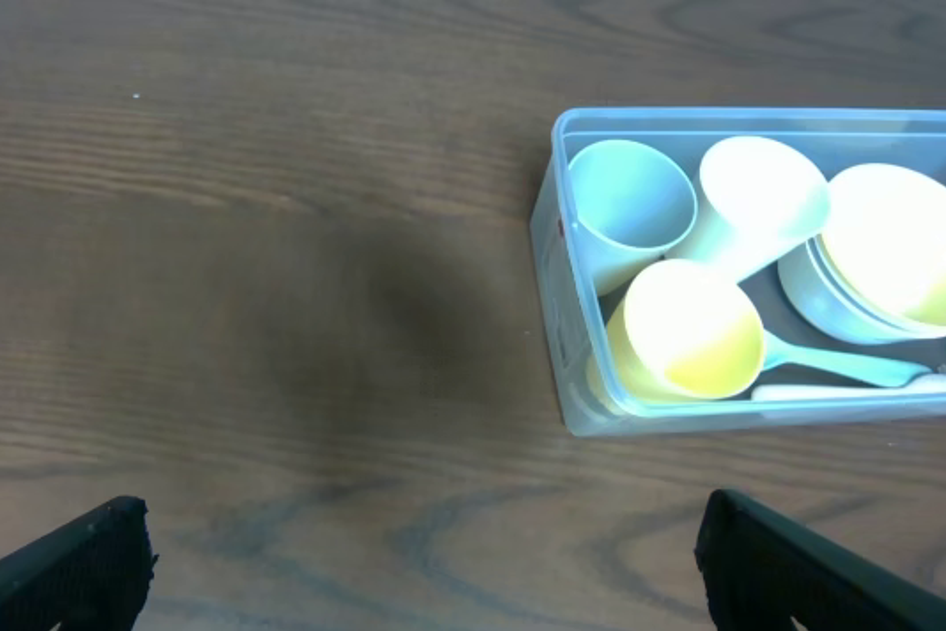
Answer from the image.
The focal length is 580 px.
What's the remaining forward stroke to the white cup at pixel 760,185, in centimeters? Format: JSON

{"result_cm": 26.9}

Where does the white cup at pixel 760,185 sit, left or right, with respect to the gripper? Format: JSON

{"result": "right"}

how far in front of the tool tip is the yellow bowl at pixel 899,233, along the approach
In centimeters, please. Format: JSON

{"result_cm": 29.5}

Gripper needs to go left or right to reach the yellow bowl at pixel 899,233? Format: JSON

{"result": "right"}

